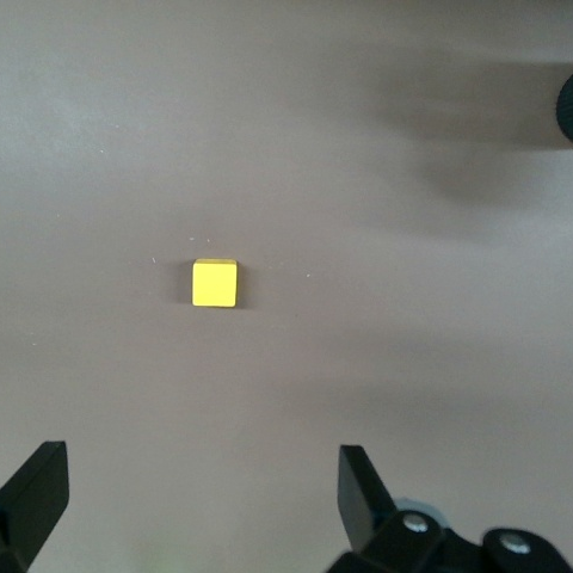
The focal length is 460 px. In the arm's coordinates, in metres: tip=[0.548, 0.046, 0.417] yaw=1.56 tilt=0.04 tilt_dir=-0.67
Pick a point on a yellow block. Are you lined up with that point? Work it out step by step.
Yellow block: pixel (214, 285)
Where the gripper would land: (233, 293)
Offset right in the image ≈ -0.021 m
Offset up in the image ≈ 0.009 m
Image right, in the arm's axes = (cos(yaw), sin(yaw)) = (cos(1.56), sin(1.56)) = (0.011, 1.000)
Image up, in the arm's axes = (-sin(yaw), cos(yaw)) = (-1.000, 0.011)
Move = offset right · image right + offset up · image up = -0.021 · (0.011, 1.000) + 0.009 · (-1.000, 0.011) = (-0.009, -0.021) m
New position = tip + move = (0.548, 0.046) + (-0.009, -0.021) = (0.539, 0.025) m
Distance to move = √((-0.009)² + (-0.021)²) = 0.023 m
Lined up (within 0.02 m)? 0.023 ≥ 0.02, so no
